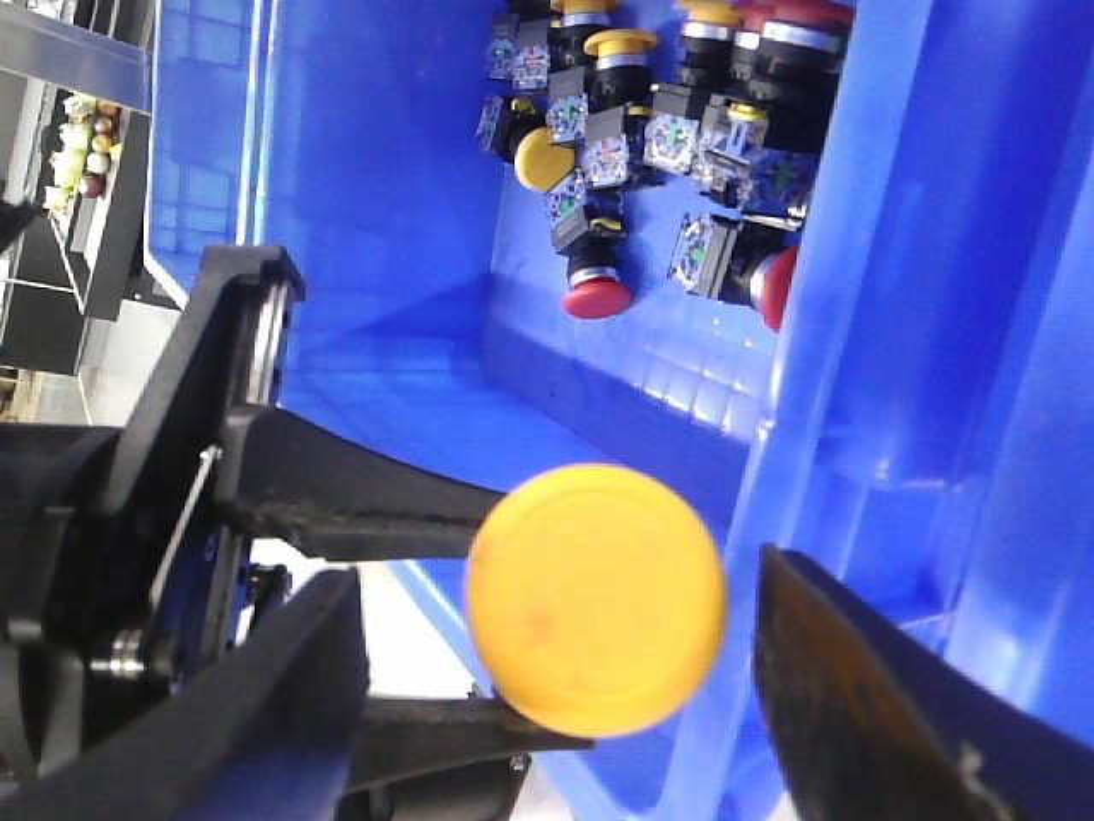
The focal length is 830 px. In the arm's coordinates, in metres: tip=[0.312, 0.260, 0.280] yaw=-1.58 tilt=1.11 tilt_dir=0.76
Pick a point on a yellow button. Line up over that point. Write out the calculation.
Yellow button: at (594, 568)
Spot straight below the gripper: (558, 620)
Gap right in the picture ≈ 0.005 m
Gap up in the picture ≈ 0.006 m
Picture right, in the arm's axes = (cos(yaw), sin(yaw)) = (cos(-1.58), sin(-1.58)) = (-0.009, -1.000)
Picture up, in the arm's axes = (-sin(yaw), cos(yaw)) = (1.000, -0.009)
Move = gap right · picture right + gap up · picture up = 0.005 · (-0.009, -1.000) + 0.006 · (1.000, -0.009) = (0.006, -0.005) m
Goal = tip + move = (0.312, 0.260) + (0.006, -0.005) = (0.318, 0.255) m
Distance to move = √(0.006² + (-0.005)²) = 0.008 m
Lined up before moving (within 0.02 m)? 0.008 < 0.02, so yes
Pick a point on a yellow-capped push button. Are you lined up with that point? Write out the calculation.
Yellow-capped push button: at (541, 161)
Spot straight below the gripper: (558, 620)
Gap right in the picture ≈ -0.222 m
Gap up in the picture ≈ 0.266 m
Picture right, in the arm's axes = (cos(yaw), sin(yaw)) = (cos(-1.58), sin(-1.58)) = (-0.009, -1.000)
Picture up, in the arm's axes = (-sin(yaw), cos(yaw)) = (1.000, -0.009)
Move = gap right · picture right + gap up · picture up = -0.222 · (-0.009, -1.000) + 0.266 · (1.000, -0.009) = (0.268, 0.220) m
Goal = tip + move = (0.312, 0.260) + (0.268, 0.220) = (0.580, 0.480) m
Distance to move = √(0.268² + 0.220²) = 0.347 m
Lined up (within 0.02 m)? 0.347 ≥ 0.02, so no
